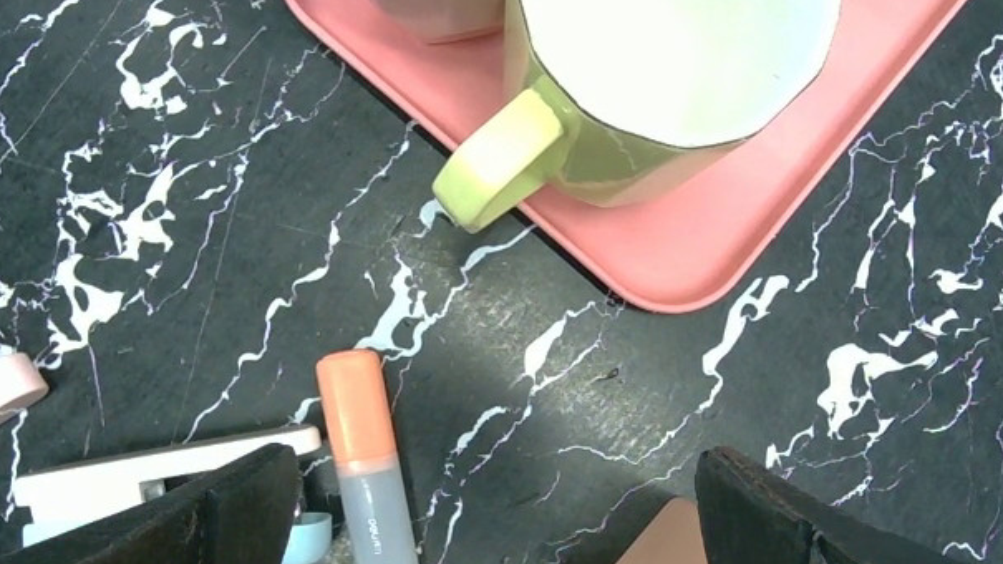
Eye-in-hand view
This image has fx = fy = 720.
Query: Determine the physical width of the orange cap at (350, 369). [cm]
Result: 2.2 cm.
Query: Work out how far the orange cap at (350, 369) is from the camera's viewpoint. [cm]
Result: 26.5 cm.
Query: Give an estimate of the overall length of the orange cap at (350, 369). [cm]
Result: 4.1 cm.
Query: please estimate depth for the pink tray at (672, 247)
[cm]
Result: 28.9 cm.
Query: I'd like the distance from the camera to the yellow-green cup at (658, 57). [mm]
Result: 177 mm.
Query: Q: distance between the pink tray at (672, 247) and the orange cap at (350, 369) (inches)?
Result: 5.3 in.
